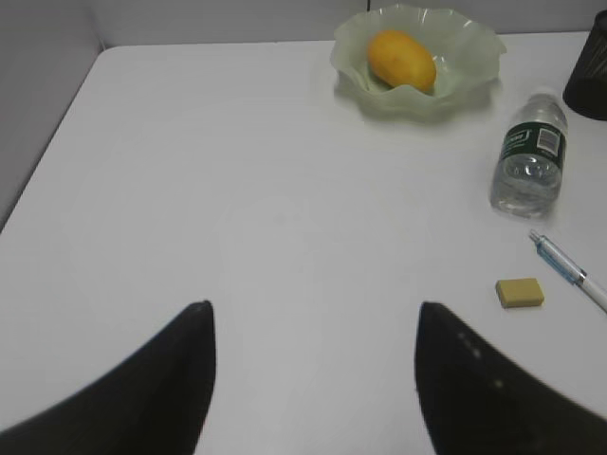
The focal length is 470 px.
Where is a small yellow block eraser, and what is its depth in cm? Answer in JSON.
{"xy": [522, 293], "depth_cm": 38.7}
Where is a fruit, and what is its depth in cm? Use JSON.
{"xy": [399, 61], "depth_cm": 56.8}
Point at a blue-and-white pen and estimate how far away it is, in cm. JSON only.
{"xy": [574, 274], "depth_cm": 40.3}
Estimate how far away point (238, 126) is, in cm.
56.4
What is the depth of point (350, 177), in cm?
49.9
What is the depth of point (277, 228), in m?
0.454
